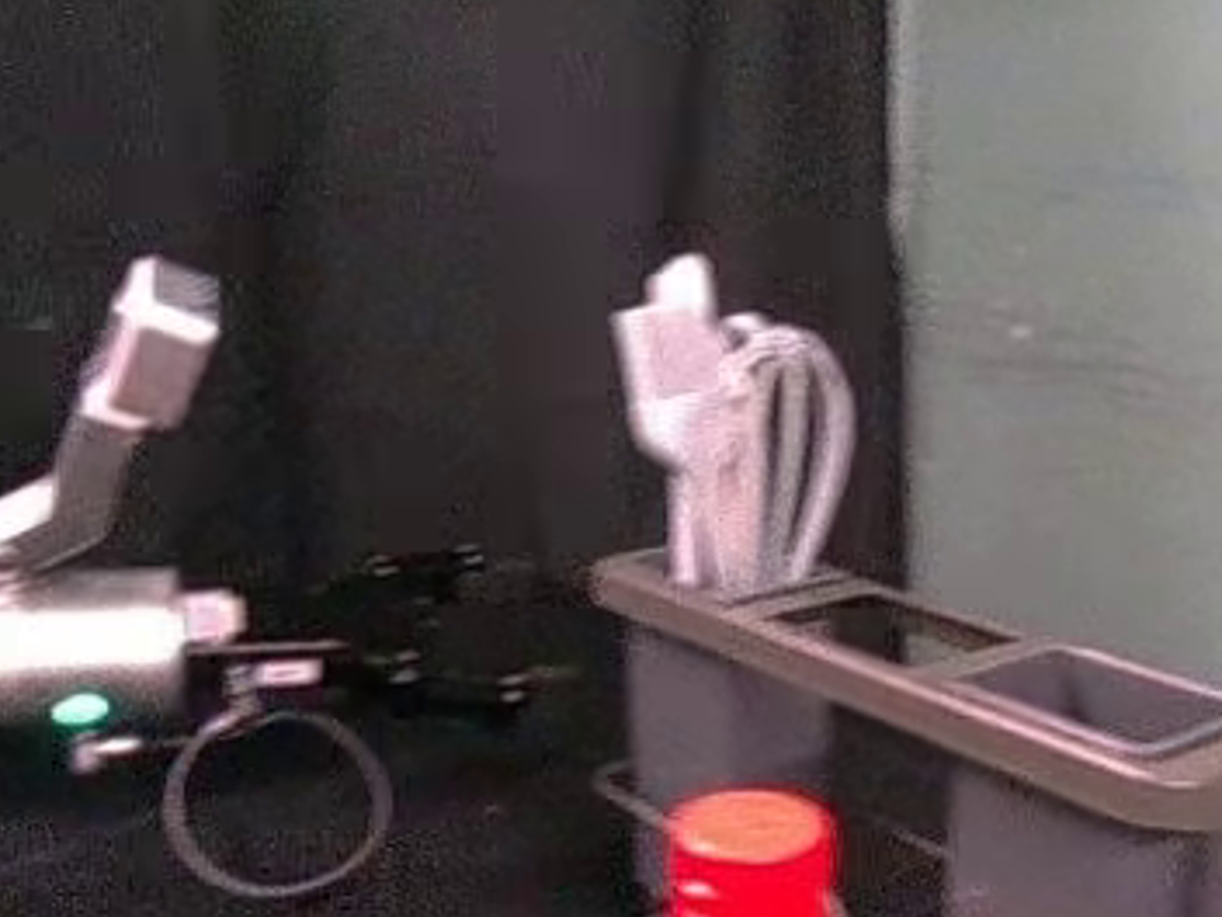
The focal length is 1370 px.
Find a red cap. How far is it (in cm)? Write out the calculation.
Pixel: (755, 852)
Endpoints: (671, 878), (831, 878)
Size in pixels = 831 - 671 = 160 px
Physical size ≈ 2.9 cm
Depth = focal length × physical size / size in pixels = 1370 × 2.9 / 160 = 24.8 cm
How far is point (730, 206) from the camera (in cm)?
105.1
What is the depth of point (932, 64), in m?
1.038
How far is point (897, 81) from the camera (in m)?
1.056
